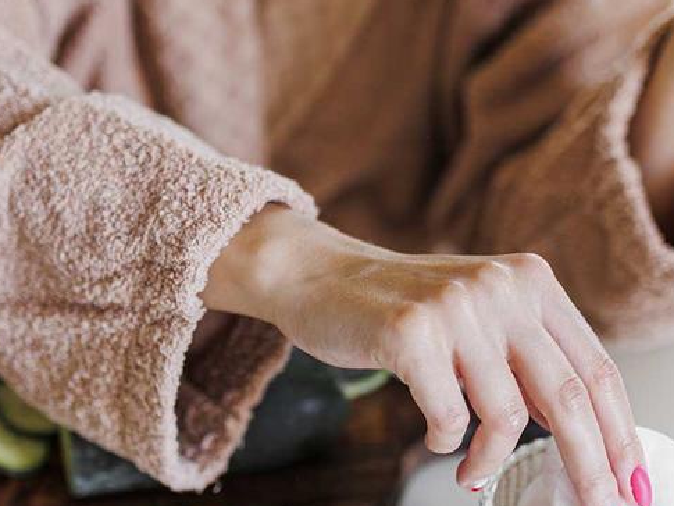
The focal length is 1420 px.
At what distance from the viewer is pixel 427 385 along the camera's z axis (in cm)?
50

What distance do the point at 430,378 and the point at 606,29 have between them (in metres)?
0.39

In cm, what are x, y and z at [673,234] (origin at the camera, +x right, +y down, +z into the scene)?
(19, -1, 82)

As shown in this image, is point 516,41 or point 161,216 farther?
point 516,41

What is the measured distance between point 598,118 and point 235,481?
26cm

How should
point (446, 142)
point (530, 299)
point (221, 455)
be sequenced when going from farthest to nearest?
point (446, 142) > point (221, 455) > point (530, 299)

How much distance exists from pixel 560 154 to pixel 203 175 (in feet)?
0.84

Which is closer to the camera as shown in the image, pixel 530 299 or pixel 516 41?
pixel 530 299

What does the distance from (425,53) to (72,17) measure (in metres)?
0.22

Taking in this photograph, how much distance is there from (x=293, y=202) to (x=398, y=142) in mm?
367

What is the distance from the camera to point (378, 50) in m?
0.92

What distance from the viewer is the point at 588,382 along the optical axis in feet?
1.72

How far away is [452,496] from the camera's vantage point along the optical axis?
0.72 m

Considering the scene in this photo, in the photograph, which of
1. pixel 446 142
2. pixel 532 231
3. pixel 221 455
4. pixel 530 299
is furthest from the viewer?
pixel 446 142

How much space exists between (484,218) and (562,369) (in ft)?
1.16

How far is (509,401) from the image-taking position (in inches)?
20.1

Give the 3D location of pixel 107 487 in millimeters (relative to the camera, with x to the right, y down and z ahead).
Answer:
(-113, 116, 693)

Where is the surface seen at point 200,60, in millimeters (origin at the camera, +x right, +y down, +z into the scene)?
(-83, -117, 870)

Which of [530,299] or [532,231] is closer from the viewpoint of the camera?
[530,299]

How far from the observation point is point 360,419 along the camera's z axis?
0.75 meters

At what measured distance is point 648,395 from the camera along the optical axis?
2.58 ft

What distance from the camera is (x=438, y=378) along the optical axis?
505 millimetres

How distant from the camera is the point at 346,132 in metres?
0.93
